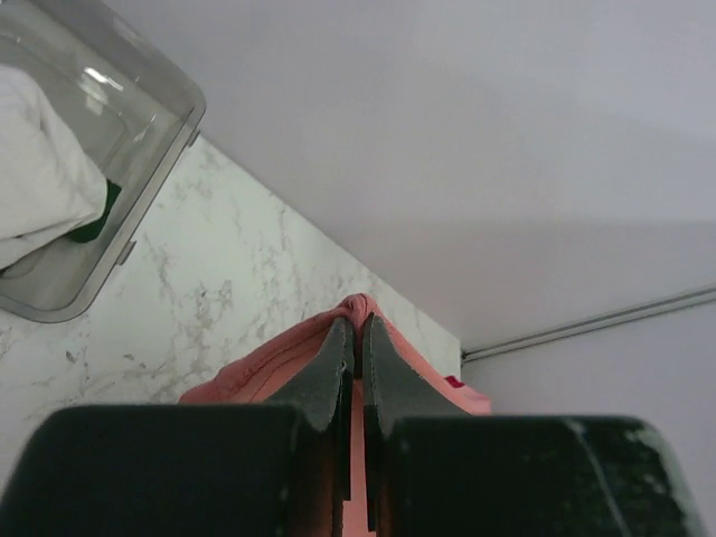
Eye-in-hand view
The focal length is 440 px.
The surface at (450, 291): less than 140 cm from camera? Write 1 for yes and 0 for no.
1
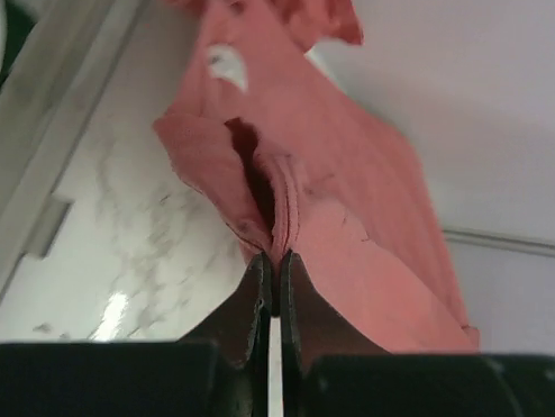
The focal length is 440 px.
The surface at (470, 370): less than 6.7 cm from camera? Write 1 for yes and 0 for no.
1
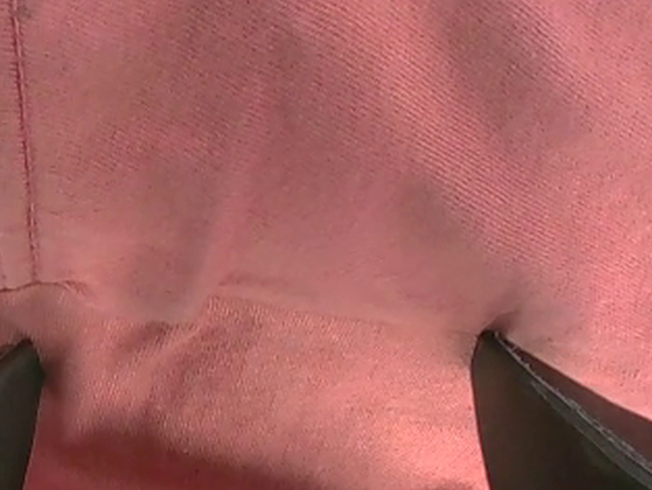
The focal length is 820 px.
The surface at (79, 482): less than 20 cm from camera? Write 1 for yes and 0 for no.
1
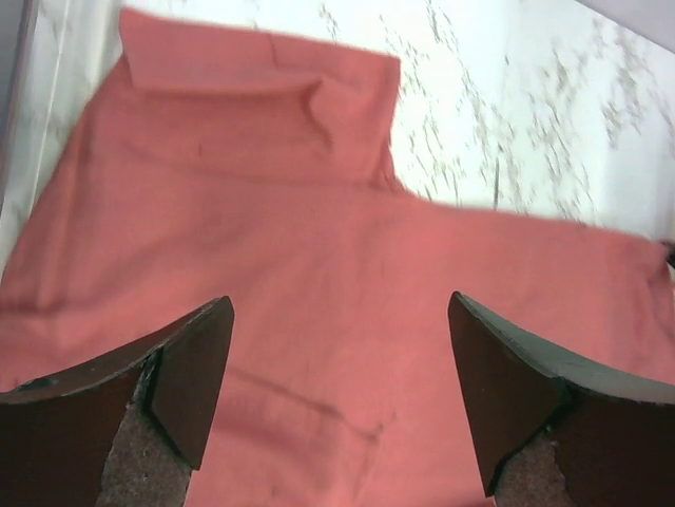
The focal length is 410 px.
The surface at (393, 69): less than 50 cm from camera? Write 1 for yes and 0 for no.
1
